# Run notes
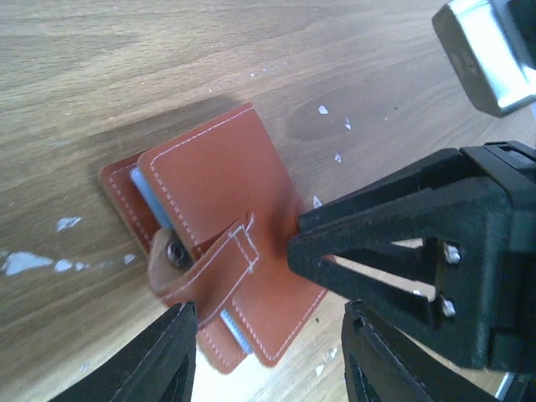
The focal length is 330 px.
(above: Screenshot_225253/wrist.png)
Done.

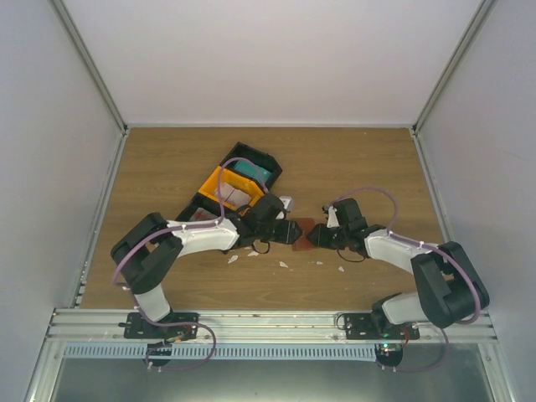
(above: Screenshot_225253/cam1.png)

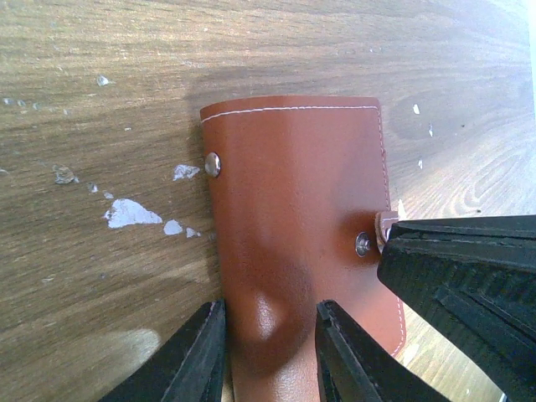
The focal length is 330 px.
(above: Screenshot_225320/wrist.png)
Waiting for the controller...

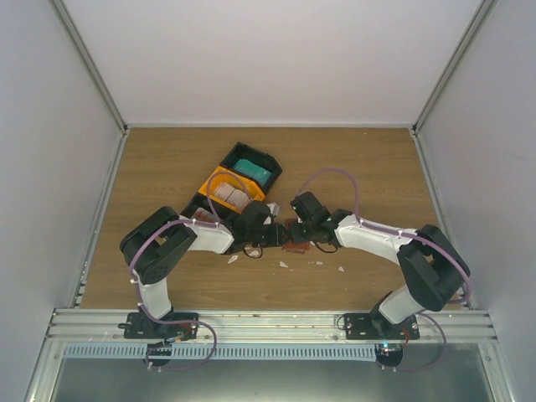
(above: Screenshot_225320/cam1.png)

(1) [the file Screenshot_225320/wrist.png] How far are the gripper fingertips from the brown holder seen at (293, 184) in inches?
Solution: ~1.6in
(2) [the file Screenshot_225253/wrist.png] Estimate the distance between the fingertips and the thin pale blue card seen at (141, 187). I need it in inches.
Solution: ~2.8in
